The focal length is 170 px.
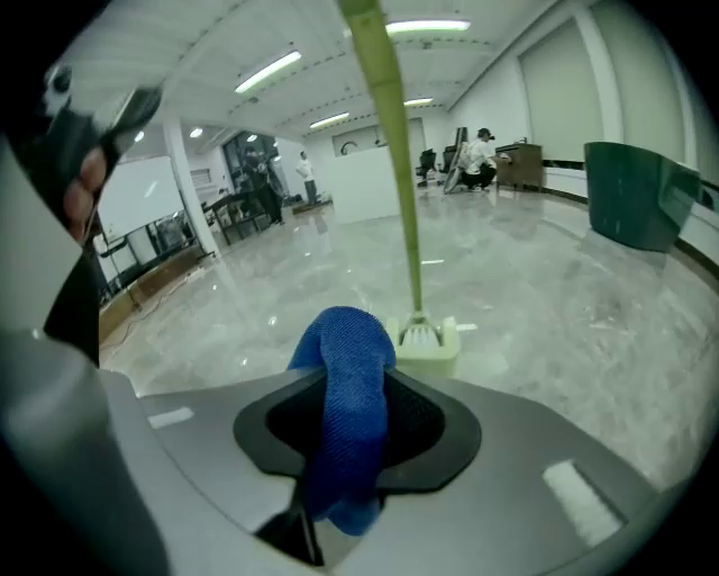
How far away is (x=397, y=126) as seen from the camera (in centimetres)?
9.3

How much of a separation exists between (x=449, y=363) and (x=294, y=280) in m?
0.642

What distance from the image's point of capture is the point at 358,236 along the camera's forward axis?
1014 millimetres

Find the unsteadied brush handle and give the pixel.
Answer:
(396, 169)

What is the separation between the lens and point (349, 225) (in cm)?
136.4

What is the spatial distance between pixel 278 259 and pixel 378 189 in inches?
37.27

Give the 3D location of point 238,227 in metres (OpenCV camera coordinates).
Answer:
(-2.412, -1.064, 2.882)

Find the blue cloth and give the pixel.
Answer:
[348, 360]

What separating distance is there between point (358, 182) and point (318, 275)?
3.296 feet

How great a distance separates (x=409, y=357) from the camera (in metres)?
0.172

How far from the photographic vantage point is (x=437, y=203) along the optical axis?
1614 millimetres

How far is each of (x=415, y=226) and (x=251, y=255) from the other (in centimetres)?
159.9

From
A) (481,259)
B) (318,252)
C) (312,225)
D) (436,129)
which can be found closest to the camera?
(481,259)

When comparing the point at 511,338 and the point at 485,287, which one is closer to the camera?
the point at 511,338

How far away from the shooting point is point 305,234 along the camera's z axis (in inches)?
58.43

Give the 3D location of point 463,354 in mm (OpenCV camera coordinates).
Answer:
(180, 128, 258)

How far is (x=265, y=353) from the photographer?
0.359 meters

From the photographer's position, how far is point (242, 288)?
0.748 metres

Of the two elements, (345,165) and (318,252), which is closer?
(318,252)
